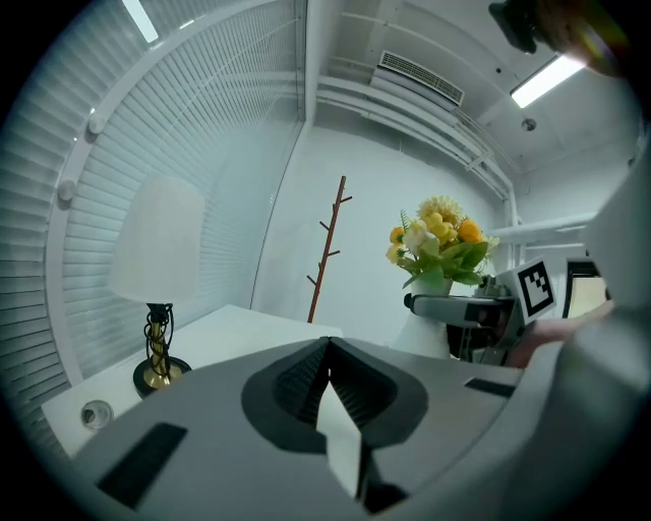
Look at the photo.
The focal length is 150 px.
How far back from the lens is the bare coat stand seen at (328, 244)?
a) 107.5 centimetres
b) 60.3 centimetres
a)
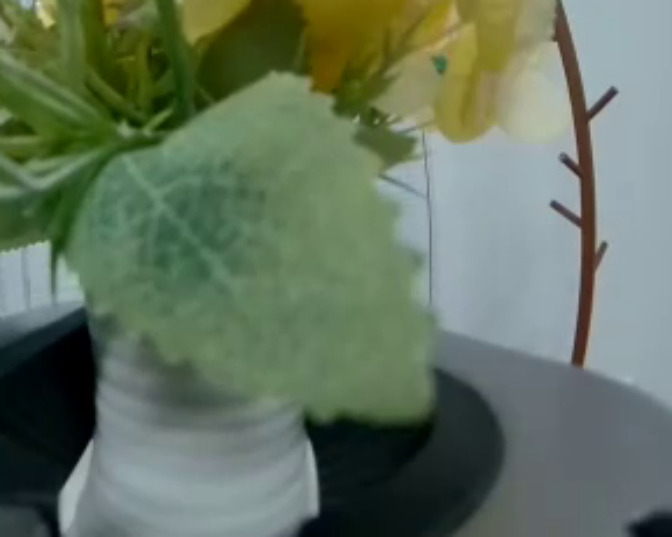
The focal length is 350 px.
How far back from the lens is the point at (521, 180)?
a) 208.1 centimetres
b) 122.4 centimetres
b)
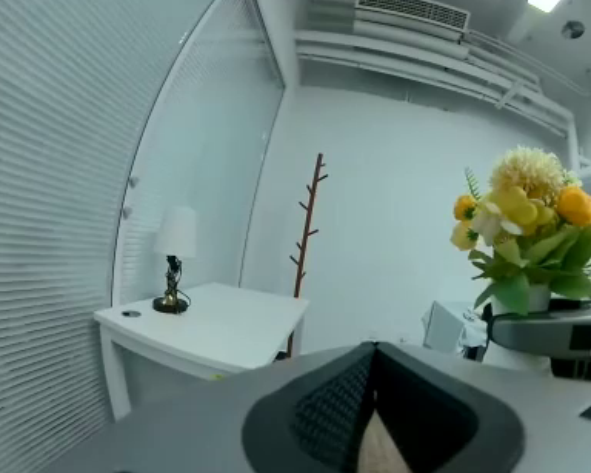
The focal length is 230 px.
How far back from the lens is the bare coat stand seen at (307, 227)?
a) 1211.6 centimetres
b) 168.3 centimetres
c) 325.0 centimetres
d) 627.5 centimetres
b)
